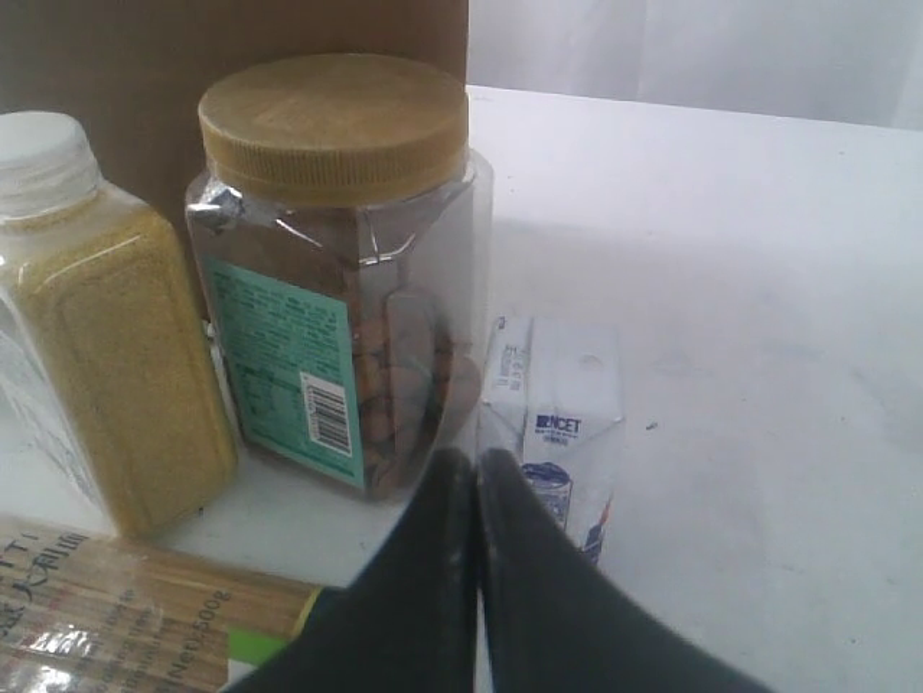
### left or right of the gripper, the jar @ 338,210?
left

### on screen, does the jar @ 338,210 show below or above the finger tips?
above

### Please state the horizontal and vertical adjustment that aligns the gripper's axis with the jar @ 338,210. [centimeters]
left 4.1 centimeters and up 2.3 centimeters

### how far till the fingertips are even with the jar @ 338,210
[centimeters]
roughly 13.7 centimeters

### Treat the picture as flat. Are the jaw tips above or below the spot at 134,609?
above

